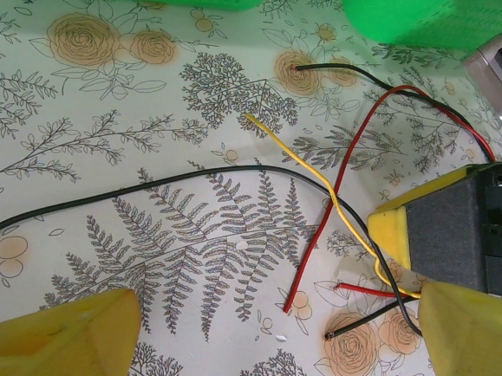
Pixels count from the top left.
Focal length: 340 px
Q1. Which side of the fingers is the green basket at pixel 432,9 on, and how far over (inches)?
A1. Right by 4.6 in

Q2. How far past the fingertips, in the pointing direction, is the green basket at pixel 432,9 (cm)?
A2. 20.9 cm

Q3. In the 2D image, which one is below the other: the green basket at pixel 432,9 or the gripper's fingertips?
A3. The gripper's fingertips

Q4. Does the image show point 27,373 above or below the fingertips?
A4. Below

